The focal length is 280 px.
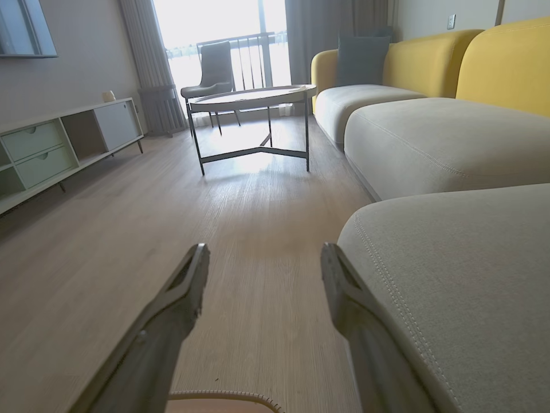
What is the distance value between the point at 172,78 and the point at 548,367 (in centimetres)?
429.7

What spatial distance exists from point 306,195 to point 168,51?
3464 millimetres

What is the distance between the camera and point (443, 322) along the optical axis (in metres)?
0.291

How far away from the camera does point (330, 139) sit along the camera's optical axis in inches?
84.42

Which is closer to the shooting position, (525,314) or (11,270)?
(525,314)

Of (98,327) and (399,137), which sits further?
(399,137)

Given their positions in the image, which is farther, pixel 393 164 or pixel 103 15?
pixel 103 15

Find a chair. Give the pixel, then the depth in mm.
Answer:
(212, 69), 3533 mm

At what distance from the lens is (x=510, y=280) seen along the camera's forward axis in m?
0.309

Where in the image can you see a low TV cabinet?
[11, 161]

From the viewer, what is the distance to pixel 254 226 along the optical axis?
3.962ft

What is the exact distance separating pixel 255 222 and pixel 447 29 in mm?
2300

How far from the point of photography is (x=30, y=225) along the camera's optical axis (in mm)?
1523

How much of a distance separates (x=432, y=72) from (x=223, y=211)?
160.5 cm

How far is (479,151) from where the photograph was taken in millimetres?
683

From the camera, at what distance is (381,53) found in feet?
9.007

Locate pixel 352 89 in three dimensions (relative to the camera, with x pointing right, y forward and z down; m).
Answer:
(0.616, 2.259, -0.929)

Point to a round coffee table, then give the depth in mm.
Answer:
(255,98), 1627 mm

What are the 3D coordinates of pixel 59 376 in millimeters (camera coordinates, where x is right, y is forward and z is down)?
(-536, 664, 423)

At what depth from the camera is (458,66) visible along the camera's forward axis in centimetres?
166.8
